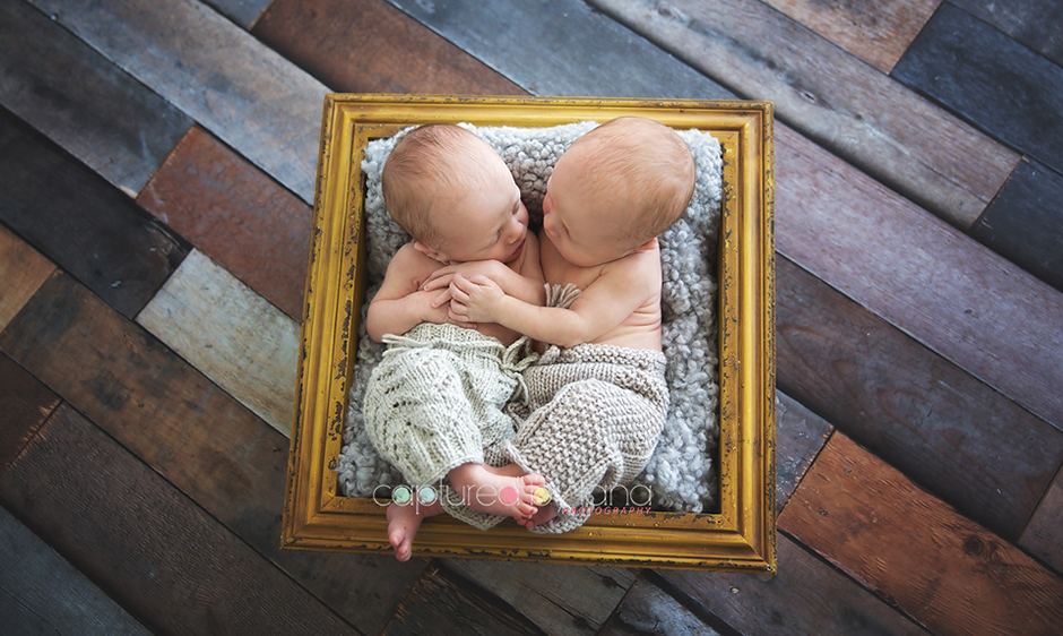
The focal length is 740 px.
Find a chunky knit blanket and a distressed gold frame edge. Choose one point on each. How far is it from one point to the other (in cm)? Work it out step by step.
Chunky knit blanket: at (679, 308), depth ≈ 63.1 cm
Distressed gold frame edge: at (736, 345), depth ≈ 58.6 cm
Difference across the image ≈ 4.7 cm
Depth difference = 63.1 - 58.6 = 4.5 cm
Distance = sqrt(difference across the image^2 + depth difference^2) = sqrt(4.7^2 + 4.5^2) = 6.5 cm
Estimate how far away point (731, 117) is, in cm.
62.4
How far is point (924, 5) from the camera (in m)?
0.815
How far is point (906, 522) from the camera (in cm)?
73.4
